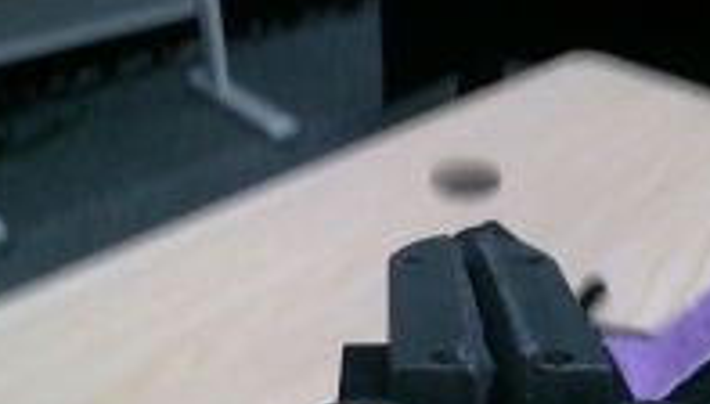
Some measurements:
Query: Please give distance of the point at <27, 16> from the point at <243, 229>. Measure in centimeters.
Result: ~177.8 centimeters
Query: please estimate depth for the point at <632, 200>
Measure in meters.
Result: ~0.516 meters
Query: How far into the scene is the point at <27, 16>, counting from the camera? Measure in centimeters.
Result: ~204.1 centimeters
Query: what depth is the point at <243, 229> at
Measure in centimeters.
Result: ~50.2 centimeters
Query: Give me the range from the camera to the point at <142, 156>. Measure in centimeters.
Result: ~210.5 centimeters
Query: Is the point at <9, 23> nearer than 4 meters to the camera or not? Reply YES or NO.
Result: YES
